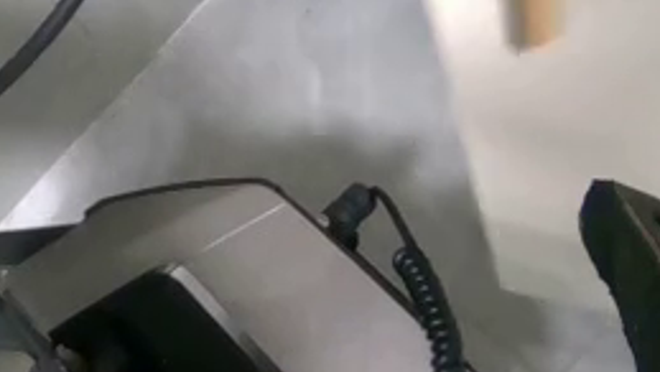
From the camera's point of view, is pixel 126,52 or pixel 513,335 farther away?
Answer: pixel 126,52
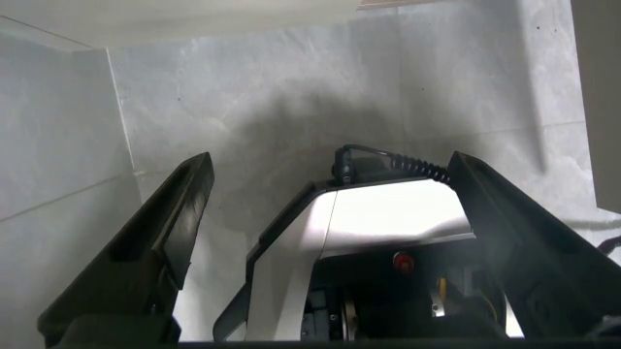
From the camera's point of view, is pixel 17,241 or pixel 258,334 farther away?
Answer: pixel 258,334
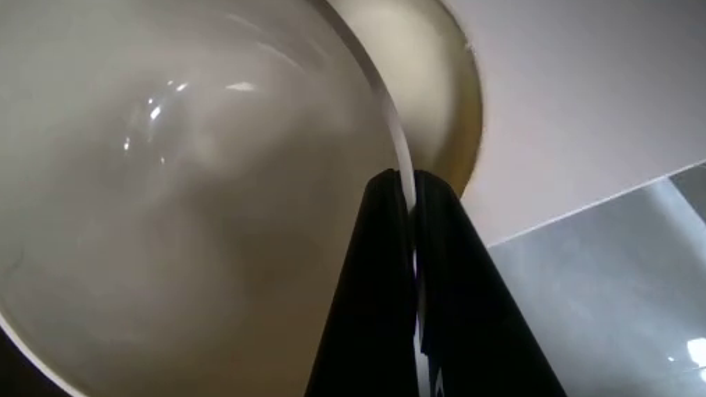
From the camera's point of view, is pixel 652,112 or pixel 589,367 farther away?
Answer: pixel 589,367
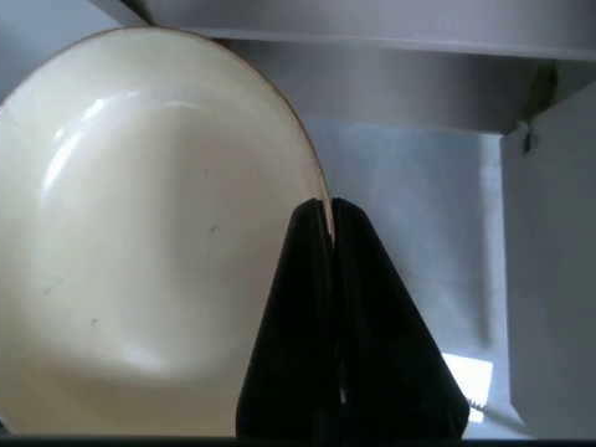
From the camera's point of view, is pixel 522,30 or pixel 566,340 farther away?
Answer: pixel 566,340
